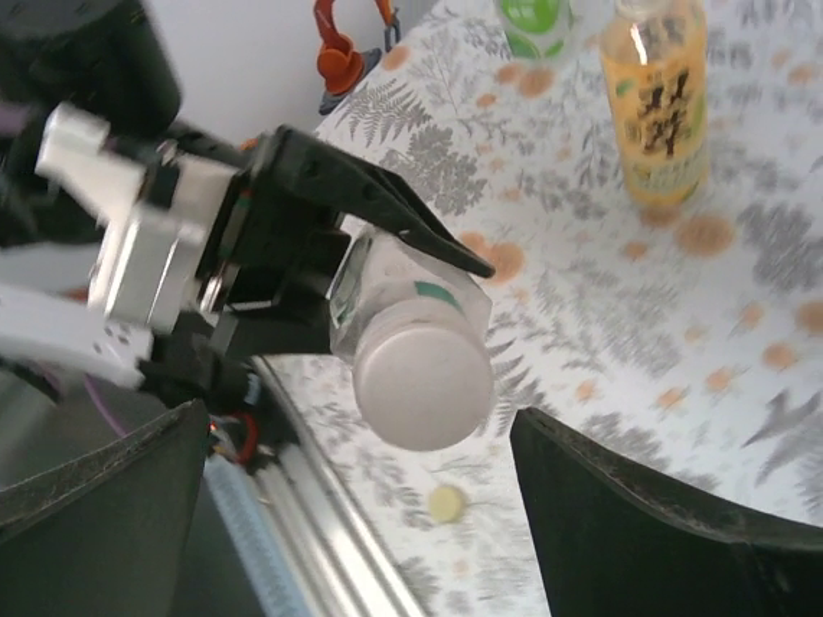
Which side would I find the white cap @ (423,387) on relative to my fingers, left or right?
To grasp the white cap @ (423,387), the jaws have to slide right.

